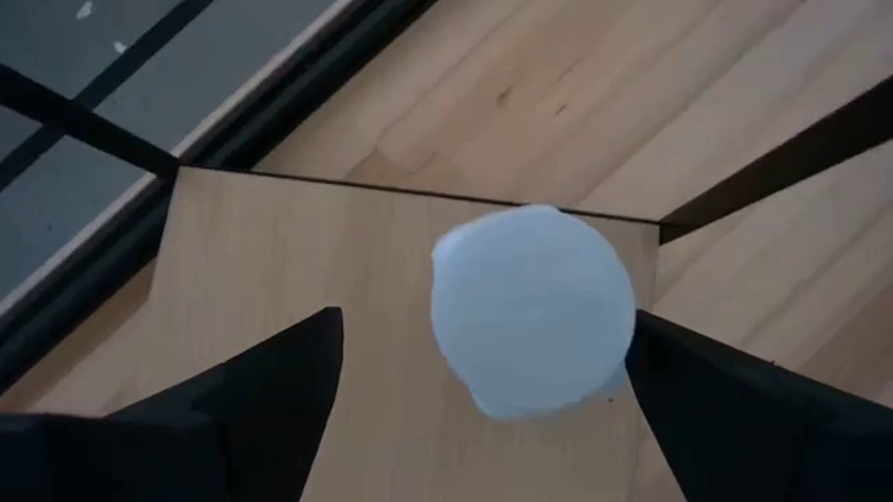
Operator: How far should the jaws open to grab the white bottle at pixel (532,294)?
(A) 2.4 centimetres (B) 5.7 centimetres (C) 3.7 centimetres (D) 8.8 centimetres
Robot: (C) 3.7 centimetres
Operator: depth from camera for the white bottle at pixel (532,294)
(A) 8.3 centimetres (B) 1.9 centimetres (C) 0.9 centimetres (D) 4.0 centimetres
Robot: (A) 8.3 centimetres
